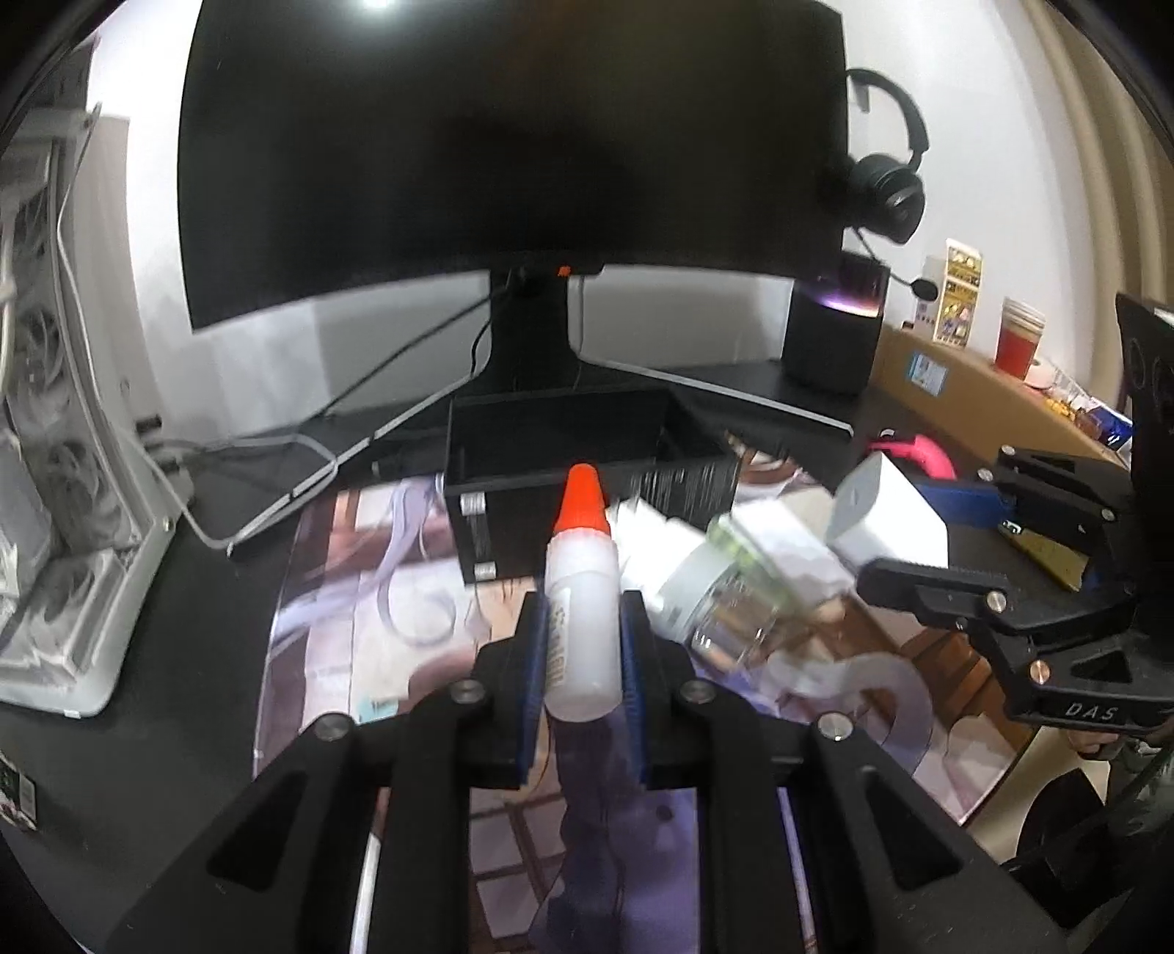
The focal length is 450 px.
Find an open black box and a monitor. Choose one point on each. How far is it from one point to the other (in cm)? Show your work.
Open black box: at (573, 448), depth ~ 36.4 cm
Monitor: at (514, 147), depth ~ 25.2 cm
Gap across the image ~ 21.5 cm
Depth gap = 36.4 - 25.2 = 11.2 cm
Distance = sqrt(gap across the image**2 + depth gap**2) = sqrt(21.5**2 + 11.2**2) = 24.2 cm
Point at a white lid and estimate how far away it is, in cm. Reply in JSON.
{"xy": [684, 583], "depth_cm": 20.5}
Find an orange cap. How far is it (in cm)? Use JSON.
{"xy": [581, 503], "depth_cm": 14.0}
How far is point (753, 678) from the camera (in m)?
0.215
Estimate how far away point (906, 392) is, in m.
0.543
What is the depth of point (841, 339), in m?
0.498
